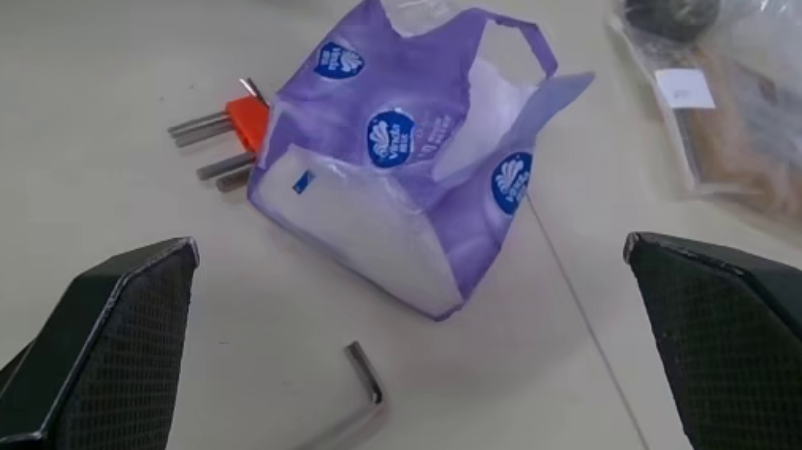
Please determine how far apart the key at 309,447 and the packet at 412,173 are. -> 98 millimeters.
Verify: width of the packet at 412,173 > 42 millimeters? (yes/no) -> Yes.
Give me the range from the camera to the packet at 412,173. -> 218 millimeters.
